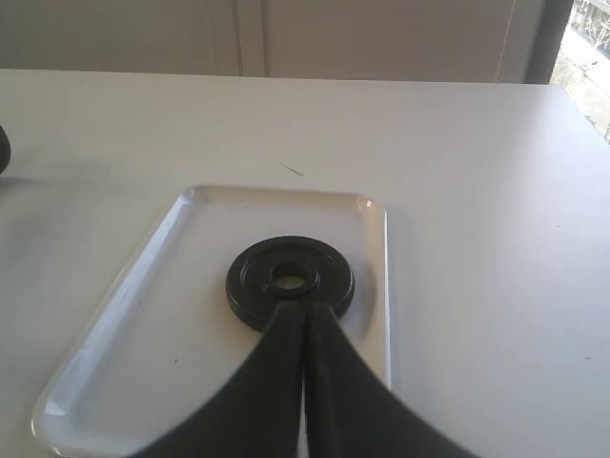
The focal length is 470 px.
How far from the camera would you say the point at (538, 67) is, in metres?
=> Approx. 0.77 metres.
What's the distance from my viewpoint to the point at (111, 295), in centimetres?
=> Approx. 28 centimetres.
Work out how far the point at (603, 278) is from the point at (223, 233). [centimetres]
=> Approx. 25 centimetres.
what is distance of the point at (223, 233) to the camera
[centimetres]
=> Approx. 34 centimetres.
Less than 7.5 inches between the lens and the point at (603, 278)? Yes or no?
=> No.
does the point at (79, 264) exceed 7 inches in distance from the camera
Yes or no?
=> Yes.
